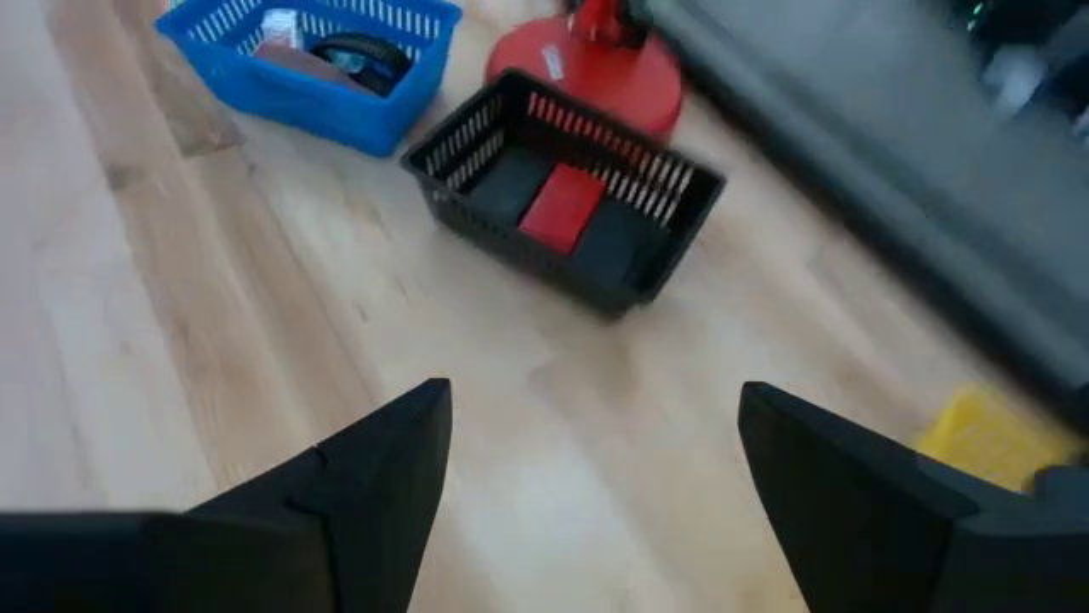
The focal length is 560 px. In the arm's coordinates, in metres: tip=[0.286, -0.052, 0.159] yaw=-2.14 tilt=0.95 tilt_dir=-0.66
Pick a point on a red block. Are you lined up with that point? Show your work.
Red block: pixel (562, 210)
Spot straight below the gripper: (519, 557)
Offset right in the picture ≈ 0.019 m
Offset up in the picture ≈ 0.194 m
Picture right, in the arm's axes = (cos(yaw), sin(yaw)) = (cos(-2.14), sin(-2.14)) = (-0.539, -0.842)
Picture up, in the arm's axes = (-sin(yaw), cos(yaw)) = (0.842, -0.539)
Move = offset right · picture right + offset up · picture up = 0.019 · (-0.539, -0.842) + 0.194 · (0.842, -0.539) = (0.153, -0.121) m
New position = tip + move = (0.286, -0.052) + (0.153, -0.121) = (0.439, -0.173) m
Distance to move = √(0.153² + (-0.121)²) = 0.195 m
Lined up (within 0.02 m)? 0.195 ≥ 0.02, so no
